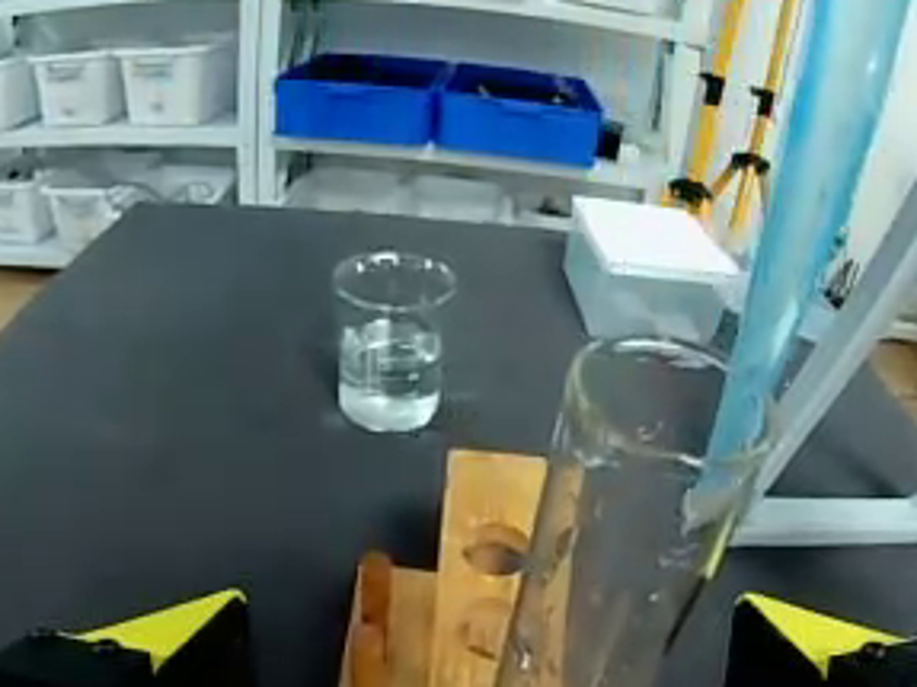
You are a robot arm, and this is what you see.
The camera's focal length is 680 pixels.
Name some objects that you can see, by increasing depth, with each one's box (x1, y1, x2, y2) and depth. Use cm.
glass beaker: [332, 252, 457, 431], 34.3 cm
white plastic box: [566, 198, 738, 345], 45.3 cm
white storage bin: [32, 51, 121, 128], 157.8 cm
blue storage bin: [275, 54, 451, 147], 158.0 cm
white storage bin: [115, 38, 236, 128], 158.5 cm
blue storage bin: [438, 64, 604, 166], 159.9 cm

